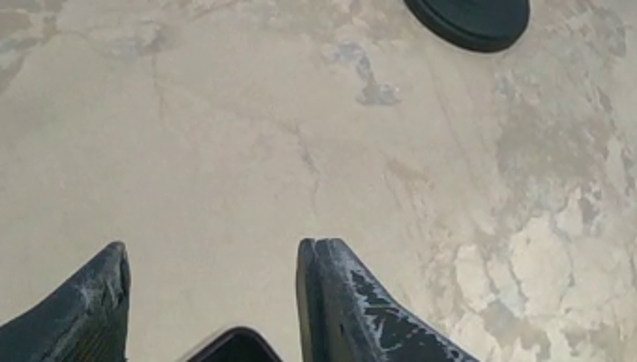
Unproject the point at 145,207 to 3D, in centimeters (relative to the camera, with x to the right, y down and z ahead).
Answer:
(-9.7, 1.4, 44.3)

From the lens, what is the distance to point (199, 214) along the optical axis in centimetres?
45.5

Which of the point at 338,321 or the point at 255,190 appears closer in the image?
the point at 338,321

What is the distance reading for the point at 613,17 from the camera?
2.339 ft

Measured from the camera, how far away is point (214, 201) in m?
0.463

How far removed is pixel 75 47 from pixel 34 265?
144 mm

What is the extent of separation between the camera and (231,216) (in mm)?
462

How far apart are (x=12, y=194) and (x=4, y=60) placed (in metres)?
0.087

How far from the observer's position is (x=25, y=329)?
10.1cm

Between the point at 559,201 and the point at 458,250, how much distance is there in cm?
10.1

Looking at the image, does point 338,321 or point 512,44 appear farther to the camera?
point 512,44

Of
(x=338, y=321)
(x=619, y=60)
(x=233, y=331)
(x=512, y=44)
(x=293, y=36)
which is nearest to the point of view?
(x=338, y=321)

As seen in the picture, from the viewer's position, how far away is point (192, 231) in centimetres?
44.8

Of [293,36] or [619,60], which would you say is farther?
[619,60]

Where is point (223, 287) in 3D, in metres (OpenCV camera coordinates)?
(-0.052, 0.057, 0.439)

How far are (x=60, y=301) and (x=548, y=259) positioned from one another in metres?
0.467

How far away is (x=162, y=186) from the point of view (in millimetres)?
455

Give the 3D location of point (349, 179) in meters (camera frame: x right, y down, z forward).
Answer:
(0.018, -0.002, 0.509)

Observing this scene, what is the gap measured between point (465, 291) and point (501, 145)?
0.414 ft

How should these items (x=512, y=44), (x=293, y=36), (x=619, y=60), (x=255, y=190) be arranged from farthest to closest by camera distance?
(x=619, y=60), (x=512, y=44), (x=293, y=36), (x=255, y=190)

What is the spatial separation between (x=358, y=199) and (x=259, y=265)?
3.30 inches

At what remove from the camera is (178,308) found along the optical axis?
16.66 inches

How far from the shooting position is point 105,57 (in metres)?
0.482
